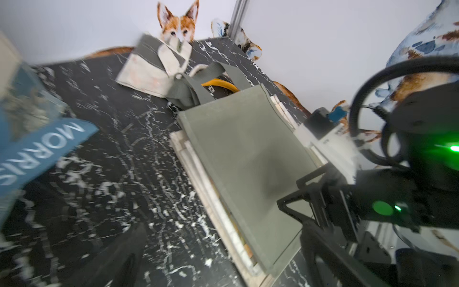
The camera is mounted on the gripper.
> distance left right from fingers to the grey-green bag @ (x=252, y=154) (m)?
0.060 m right
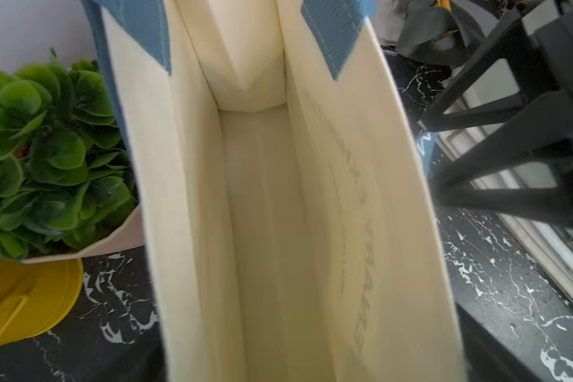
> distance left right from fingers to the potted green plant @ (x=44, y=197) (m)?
0.166 m left
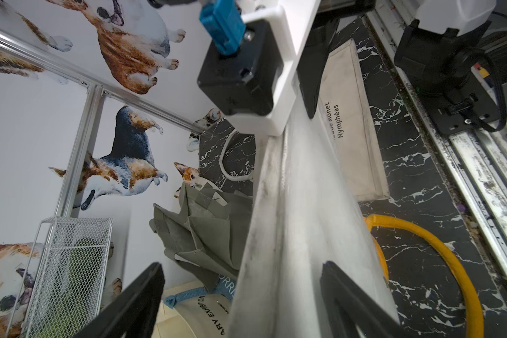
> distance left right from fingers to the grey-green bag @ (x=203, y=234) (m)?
0.081 m left
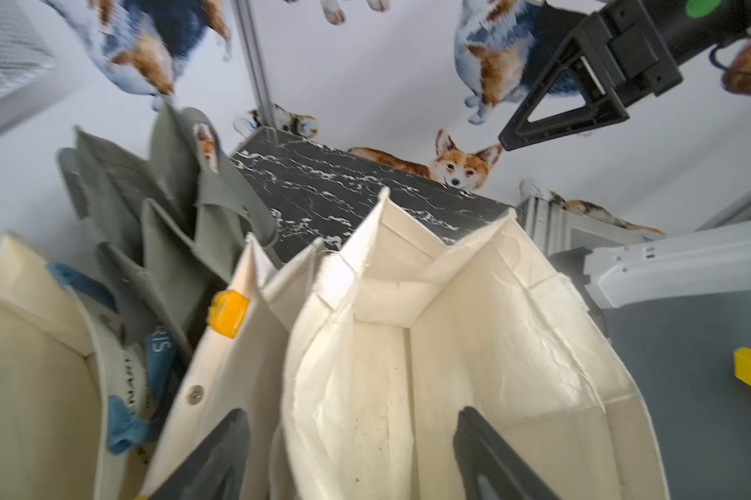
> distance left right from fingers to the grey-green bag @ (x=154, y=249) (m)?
0.174 m left
